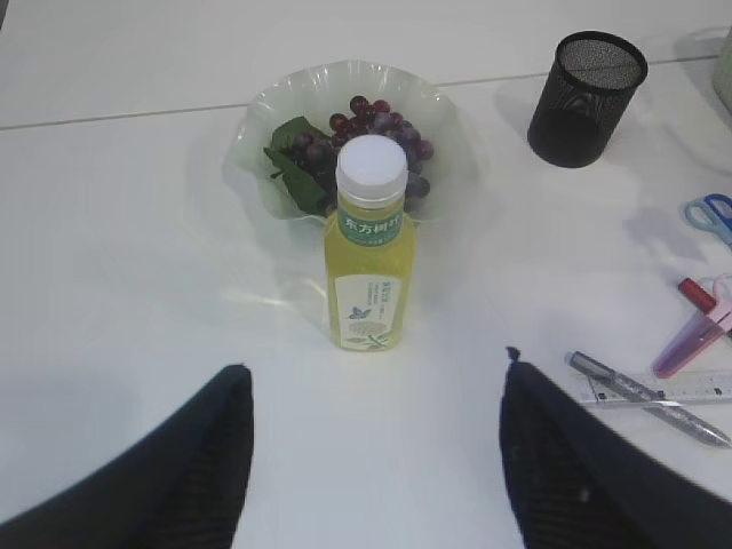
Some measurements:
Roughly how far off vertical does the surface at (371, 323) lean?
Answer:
approx. 0°
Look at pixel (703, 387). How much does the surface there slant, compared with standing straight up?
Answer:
approx. 85°
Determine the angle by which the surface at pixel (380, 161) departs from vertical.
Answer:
approx. 88°
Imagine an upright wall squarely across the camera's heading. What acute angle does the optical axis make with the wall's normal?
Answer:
approx. 59°
